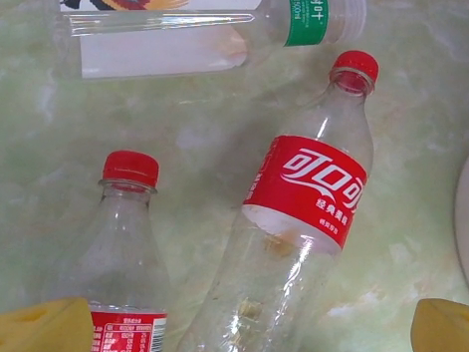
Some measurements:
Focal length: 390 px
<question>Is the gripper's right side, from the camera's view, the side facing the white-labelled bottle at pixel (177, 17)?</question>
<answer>no</answer>
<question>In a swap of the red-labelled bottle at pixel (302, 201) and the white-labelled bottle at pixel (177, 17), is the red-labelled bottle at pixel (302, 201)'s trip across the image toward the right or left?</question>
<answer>left</answer>
